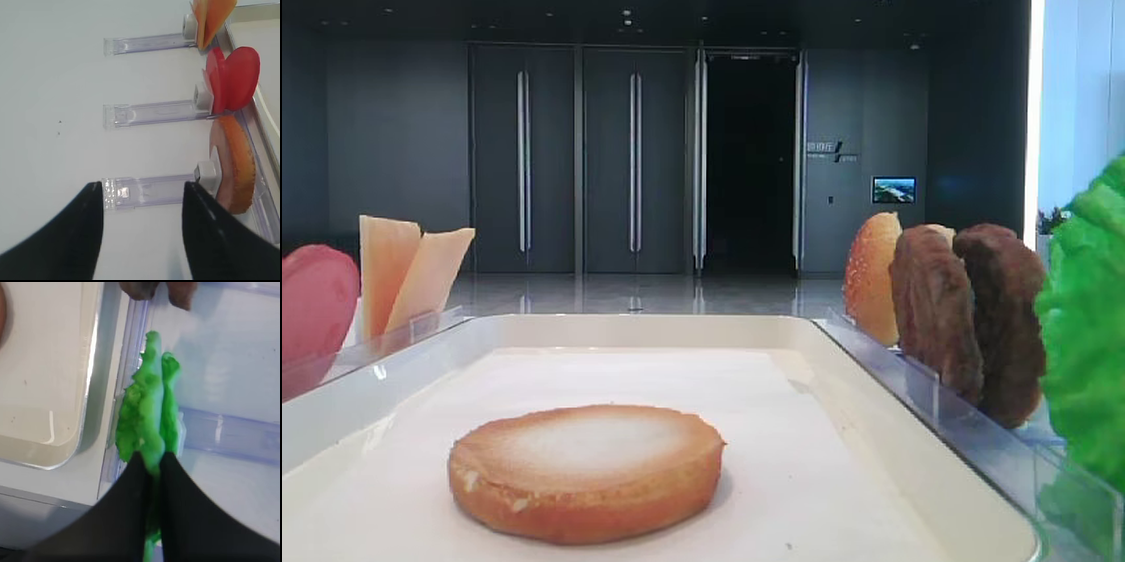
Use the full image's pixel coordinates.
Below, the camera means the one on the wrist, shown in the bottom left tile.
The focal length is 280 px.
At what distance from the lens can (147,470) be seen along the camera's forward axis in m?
0.106

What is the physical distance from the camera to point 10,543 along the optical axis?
0.554 m

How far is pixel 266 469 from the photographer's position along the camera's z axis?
228mm

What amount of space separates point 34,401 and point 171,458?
0.163 m

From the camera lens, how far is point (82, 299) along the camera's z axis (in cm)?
21.4

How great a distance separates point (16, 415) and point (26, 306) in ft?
0.282

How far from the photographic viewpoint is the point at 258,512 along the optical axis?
237 millimetres

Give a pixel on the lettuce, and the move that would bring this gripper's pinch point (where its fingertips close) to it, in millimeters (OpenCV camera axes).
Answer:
(149, 407), offset (-2, -27, -13)

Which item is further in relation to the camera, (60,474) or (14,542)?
(14,542)

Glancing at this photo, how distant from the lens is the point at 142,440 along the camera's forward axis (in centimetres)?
11.0

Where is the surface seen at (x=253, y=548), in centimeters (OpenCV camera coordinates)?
(2.2, 2.4, 5.5)

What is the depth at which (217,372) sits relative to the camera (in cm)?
21.5

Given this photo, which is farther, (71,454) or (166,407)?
(71,454)

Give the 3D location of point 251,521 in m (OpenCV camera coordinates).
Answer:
(0.094, 0.084, 0.239)

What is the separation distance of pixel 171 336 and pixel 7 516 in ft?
1.590

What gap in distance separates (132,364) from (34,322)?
0.265ft

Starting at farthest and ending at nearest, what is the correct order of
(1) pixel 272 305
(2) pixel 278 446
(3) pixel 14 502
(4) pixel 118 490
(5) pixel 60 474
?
(3) pixel 14 502 → (5) pixel 60 474 → (2) pixel 278 446 → (1) pixel 272 305 → (4) pixel 118 490

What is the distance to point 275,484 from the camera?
0.755 feet
